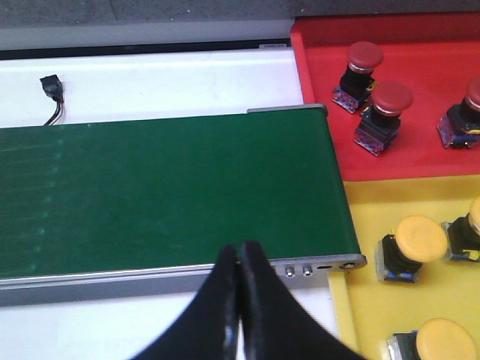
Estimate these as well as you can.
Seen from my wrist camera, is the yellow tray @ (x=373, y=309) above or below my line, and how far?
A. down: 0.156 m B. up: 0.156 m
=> A
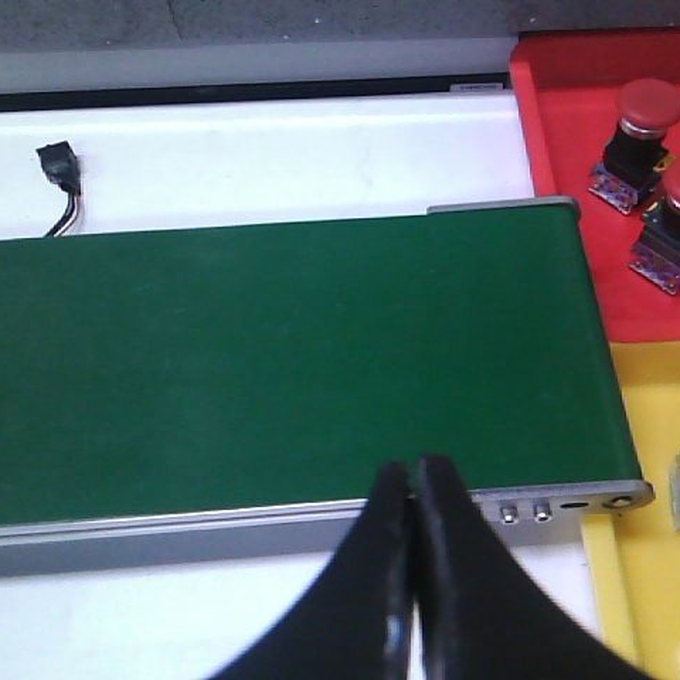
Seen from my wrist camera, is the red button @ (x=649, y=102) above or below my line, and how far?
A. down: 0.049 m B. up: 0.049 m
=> B
